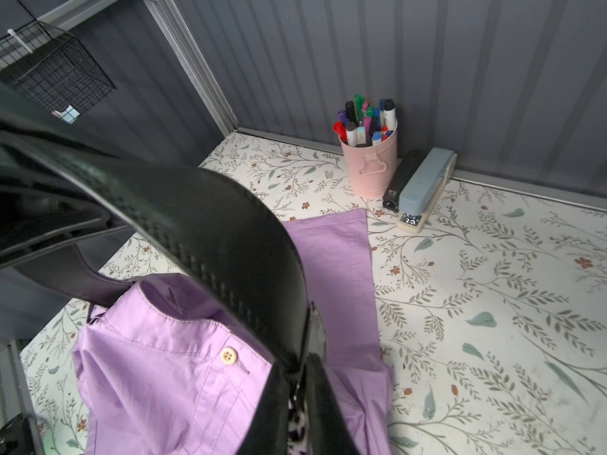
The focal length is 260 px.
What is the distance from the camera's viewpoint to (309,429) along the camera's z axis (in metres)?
0.063

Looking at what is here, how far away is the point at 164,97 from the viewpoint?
2.173 feet

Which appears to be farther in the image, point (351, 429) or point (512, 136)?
point (512, 136)

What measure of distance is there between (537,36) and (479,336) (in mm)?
332

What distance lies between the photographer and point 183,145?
0.734 m

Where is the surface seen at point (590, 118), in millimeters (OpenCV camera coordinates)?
(356, -126, 318)

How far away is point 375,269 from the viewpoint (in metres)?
0.400

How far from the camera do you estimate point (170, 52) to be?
25.42 inches

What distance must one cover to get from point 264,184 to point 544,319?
51.6 centimetres

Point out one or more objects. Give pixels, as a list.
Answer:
- buckle [315,335]

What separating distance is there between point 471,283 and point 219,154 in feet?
2.170

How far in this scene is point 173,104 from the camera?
68.5 cm

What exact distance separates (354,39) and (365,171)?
0.649 feet

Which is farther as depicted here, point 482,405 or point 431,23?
point 431,23

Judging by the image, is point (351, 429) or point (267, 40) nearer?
point (351, 429)

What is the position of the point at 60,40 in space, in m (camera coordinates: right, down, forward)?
(-0.468, -0.336, 0.477)

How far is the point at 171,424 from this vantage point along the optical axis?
0.255 metres

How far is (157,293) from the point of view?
25.3cm
